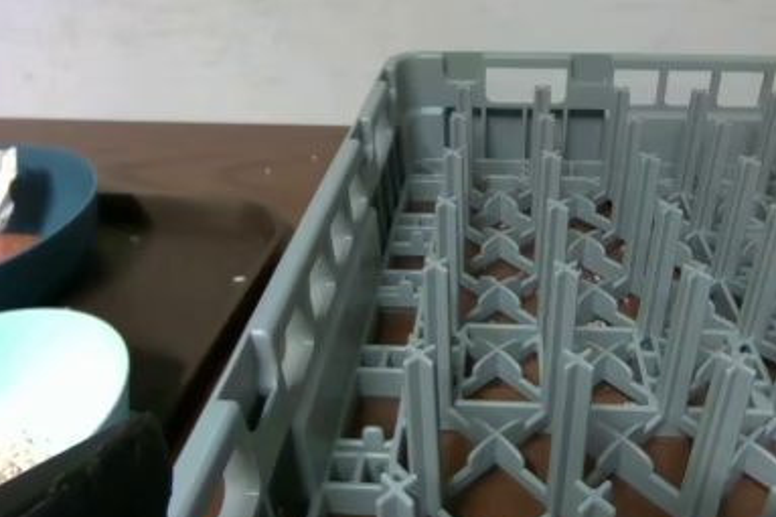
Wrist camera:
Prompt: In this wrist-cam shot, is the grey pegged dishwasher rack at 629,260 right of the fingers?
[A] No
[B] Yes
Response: [B] Yes

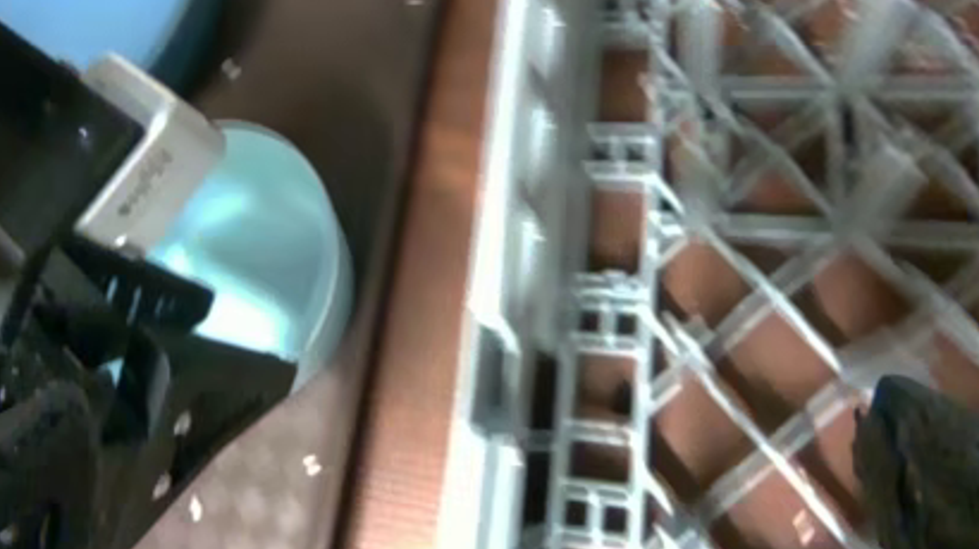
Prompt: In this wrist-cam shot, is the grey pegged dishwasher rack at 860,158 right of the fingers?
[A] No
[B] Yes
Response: [B] Yes

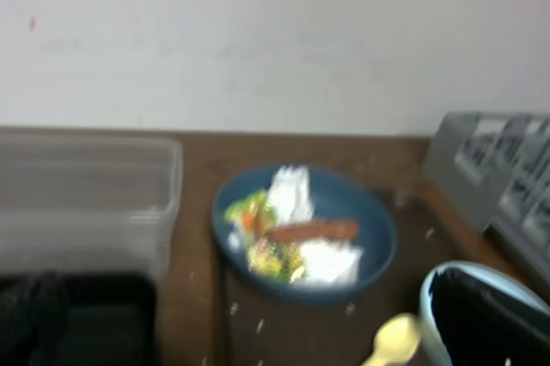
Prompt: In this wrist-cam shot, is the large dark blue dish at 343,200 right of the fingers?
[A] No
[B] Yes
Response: [B] Yes

